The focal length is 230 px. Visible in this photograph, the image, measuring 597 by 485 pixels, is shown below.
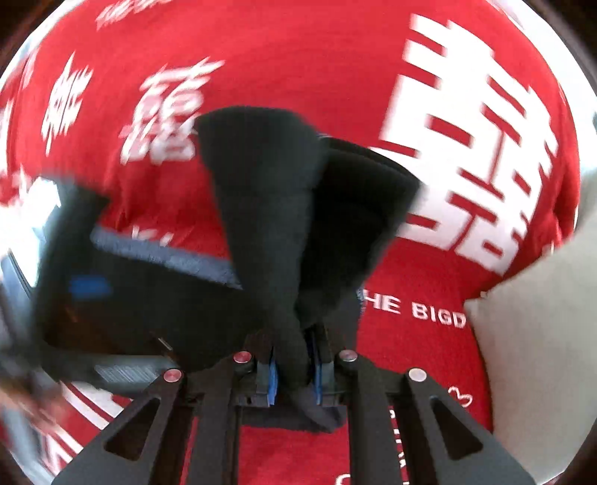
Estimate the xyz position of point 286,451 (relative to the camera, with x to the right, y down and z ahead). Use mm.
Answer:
(-6, 190, 166)

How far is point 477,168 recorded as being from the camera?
0.711 ft

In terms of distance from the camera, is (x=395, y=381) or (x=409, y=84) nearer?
(x=395, y=381)

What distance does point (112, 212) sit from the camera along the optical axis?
0.356 meters

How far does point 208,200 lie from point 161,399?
313mm

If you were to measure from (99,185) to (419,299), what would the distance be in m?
0.616

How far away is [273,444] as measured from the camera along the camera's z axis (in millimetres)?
170

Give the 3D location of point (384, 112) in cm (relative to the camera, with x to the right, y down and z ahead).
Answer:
(10.2, -16.1, 21.2)

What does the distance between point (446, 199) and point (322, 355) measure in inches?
11.23

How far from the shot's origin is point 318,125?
23.5 centimetres

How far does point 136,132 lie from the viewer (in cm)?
26.0

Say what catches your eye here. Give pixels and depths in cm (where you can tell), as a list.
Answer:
- black fabric pants [261, 208]
- red printed blanket [298, 63]: 19.6 cm

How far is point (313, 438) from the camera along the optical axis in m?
0.179

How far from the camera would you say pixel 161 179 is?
30.7 centimetres

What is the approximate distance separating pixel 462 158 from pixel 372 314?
0.786ft

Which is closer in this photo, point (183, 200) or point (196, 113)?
point (196, 113)

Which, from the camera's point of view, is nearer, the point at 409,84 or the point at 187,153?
the point at 409,84

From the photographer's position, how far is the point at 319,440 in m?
0.178
